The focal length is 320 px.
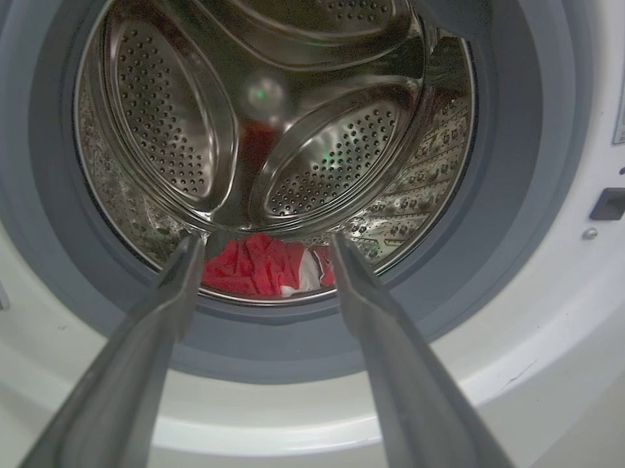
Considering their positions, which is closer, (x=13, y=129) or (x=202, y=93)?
(x=13, y=129)

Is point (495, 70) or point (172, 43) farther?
point (172, 43)

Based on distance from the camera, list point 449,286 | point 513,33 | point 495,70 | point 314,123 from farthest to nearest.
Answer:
point 314,123
point 449,286
point 495,70
point 513,33

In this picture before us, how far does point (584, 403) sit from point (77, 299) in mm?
450

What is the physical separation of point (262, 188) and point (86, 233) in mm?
392

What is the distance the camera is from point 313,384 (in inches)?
11.17

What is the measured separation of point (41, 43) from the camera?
0.125 meters

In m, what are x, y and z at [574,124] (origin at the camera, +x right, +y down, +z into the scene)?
(0.140, -0.059, 0.182)

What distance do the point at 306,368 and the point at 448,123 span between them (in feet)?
1.319

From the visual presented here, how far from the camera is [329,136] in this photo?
561 millimetres

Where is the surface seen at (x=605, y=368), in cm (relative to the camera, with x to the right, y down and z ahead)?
(24.9, 11.4, 29.2)

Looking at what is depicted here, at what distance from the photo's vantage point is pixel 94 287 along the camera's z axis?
0.199 m

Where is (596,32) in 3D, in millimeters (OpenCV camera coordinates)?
(137, -98, 160)

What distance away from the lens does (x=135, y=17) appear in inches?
16.61

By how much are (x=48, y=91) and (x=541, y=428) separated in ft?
1.642

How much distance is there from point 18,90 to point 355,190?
1.744ft

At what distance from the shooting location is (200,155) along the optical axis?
54.2cm

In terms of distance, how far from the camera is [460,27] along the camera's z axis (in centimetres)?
20.2

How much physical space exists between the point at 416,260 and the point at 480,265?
0.223 ft

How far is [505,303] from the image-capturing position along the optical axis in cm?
25.8

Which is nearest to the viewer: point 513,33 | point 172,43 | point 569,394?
point 513,33

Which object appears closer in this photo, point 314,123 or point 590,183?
point 590,183

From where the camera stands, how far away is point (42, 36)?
12.4cm
